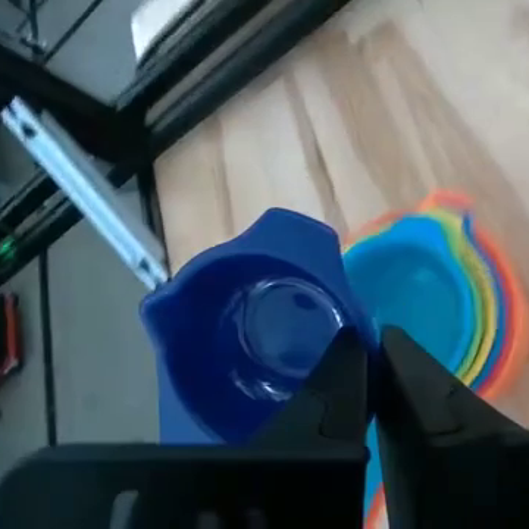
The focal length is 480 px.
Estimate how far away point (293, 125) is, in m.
0.315
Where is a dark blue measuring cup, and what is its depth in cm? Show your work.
Location: (244, 318)
Edges: (159, 391), (341, 264)
Span in pixels = √((341 - 159)² + (391 - 264)²) = 222 px
Physical span ≈ 5.4 cm
Distance = focal length × physical span / span in pixels = 480 × 5.4 / 222 = 11.7 cm
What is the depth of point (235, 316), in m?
0.123
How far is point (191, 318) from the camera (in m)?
0.118
